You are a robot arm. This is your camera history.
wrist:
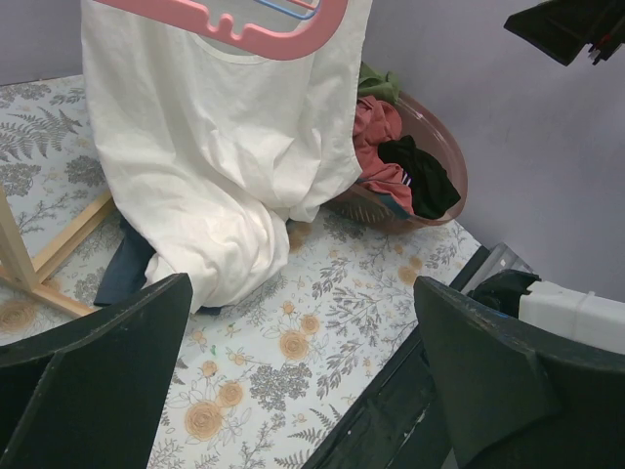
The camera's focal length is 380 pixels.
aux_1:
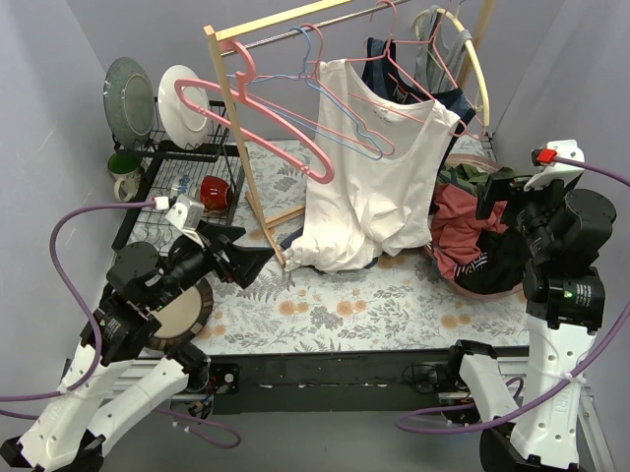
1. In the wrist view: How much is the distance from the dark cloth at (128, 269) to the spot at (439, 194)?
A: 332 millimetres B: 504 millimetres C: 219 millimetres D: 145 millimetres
B: 504 millimetres
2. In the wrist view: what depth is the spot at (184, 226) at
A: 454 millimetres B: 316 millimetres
A: 454 millimetres
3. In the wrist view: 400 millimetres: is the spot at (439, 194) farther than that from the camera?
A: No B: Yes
B: Yes
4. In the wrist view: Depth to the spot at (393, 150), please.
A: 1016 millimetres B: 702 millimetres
B: 702 millimetres
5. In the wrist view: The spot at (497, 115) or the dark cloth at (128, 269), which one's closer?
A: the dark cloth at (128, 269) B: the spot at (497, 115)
A: the dark cloth at (128, 269)
